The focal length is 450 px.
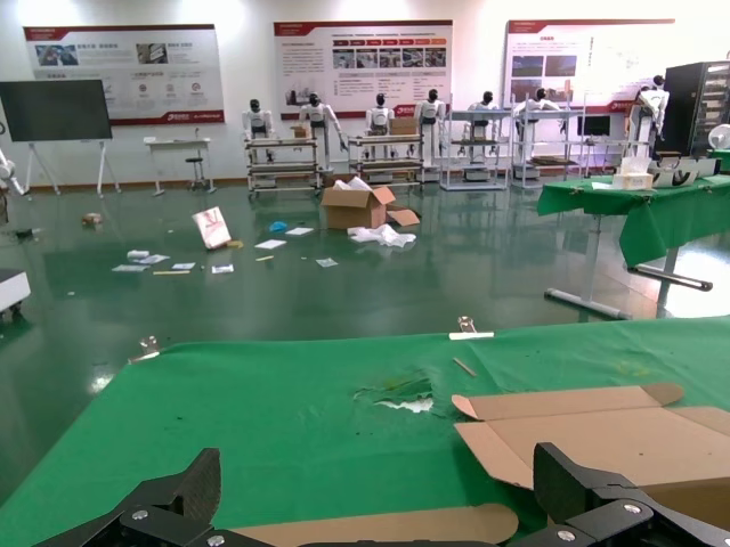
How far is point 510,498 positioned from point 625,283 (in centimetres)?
304.4

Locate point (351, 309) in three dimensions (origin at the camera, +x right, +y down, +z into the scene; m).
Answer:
(-0.062, 0.232, 2.737)

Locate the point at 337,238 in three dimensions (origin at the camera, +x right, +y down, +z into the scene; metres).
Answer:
(-0.240, -0.314, 4.315)

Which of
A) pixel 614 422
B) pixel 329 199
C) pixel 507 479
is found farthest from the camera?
pixel 329 199

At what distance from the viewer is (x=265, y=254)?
385.2 cm

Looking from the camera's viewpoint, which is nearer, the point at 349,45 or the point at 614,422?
the point at 614,422

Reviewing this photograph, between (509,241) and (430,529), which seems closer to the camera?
(430,529)

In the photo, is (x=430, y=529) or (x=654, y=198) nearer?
(x=430, y=529)

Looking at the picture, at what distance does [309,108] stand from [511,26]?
3.45m

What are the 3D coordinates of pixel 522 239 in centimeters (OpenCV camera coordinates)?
(147.2, -28.8, 408.5)

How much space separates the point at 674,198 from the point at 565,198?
1.650 feet

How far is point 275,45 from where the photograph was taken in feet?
22.40

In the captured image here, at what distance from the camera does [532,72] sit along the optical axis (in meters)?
7.25

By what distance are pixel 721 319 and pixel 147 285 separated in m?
3.16

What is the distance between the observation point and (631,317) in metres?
2.44

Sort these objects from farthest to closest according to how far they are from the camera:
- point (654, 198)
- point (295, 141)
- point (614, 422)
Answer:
1. point (295, 141)
2. point (654, 198)
3. point (614, 422)

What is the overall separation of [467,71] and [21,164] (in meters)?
6.76

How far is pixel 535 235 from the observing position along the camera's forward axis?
4243 millimetres

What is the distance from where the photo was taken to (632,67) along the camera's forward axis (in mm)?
7324

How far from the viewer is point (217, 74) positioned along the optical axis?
22.335 feet

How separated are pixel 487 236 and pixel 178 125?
5216 millimetres

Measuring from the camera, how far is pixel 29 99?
586.1cm

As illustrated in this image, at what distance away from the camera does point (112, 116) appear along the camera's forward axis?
6.66 m
